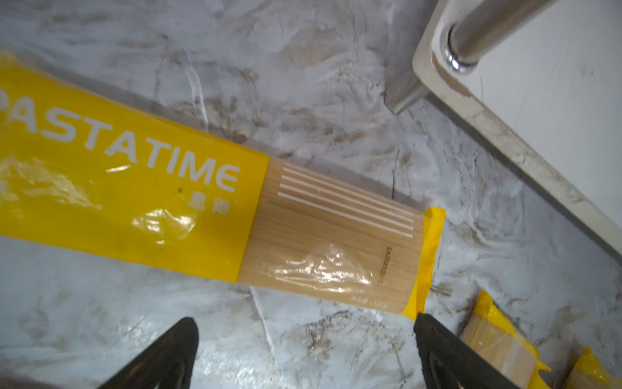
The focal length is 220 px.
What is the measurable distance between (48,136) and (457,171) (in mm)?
303

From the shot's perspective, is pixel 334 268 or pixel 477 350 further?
pixel 477 350

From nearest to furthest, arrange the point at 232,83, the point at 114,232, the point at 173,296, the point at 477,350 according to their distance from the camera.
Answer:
the point at 114,232 → the point at 173,296 → the point at 232,83 → the point at 477,350

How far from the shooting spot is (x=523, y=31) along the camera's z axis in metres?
0.165

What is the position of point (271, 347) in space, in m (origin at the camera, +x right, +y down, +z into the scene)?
(-0.029, 0.106, 0.158)

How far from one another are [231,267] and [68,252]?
0.098 meters

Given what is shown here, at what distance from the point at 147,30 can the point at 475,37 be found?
20.7 centimetres

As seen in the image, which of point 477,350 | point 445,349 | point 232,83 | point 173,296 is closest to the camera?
point 445,349

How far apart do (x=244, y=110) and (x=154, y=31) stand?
0.075m

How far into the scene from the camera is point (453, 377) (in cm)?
7.0

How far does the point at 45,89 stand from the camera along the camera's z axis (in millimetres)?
116

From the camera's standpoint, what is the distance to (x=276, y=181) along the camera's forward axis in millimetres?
143

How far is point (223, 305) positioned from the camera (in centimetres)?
15.2

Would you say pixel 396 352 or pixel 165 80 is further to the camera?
pixel 396 352

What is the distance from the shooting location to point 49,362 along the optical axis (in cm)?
12.3

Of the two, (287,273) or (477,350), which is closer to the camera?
(287,273)

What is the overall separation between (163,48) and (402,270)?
0.227m

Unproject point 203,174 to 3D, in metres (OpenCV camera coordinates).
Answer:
(-0.063, -0.011, 0.130)

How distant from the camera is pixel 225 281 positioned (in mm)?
143

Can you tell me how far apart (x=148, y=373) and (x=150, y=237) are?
8.1cm

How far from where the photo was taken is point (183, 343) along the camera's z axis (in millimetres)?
78

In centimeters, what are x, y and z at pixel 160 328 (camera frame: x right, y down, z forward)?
(-9.9, 8.3, 14.0)

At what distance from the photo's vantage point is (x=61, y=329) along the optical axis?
126 mm
